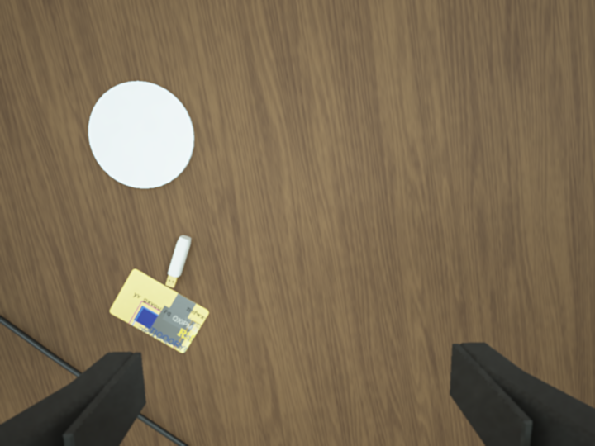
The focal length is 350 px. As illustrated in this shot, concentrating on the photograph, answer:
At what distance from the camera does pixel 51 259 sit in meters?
0.341

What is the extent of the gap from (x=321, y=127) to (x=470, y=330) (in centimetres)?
25.4

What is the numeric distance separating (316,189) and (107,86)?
21.3 cm

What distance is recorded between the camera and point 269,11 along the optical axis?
30.6cm

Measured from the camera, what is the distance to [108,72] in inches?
12.34

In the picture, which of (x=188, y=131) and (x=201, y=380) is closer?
(x=188, y=131)

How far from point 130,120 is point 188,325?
0.675 feet

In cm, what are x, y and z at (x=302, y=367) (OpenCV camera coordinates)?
(0.6, 15.0, 36.0)

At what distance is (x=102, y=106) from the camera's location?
314 mm

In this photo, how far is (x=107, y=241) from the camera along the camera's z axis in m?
0.338

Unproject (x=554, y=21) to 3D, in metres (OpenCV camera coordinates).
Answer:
(0.229, -0.179, 0.308)

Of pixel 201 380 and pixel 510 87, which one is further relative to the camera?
pixel 201 380

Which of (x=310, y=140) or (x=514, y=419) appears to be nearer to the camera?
(x=514, y=419)

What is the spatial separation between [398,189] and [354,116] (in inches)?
3.17

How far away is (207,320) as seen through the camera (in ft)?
1.154

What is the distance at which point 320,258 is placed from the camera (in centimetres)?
34.2

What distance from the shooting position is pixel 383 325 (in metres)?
0.353

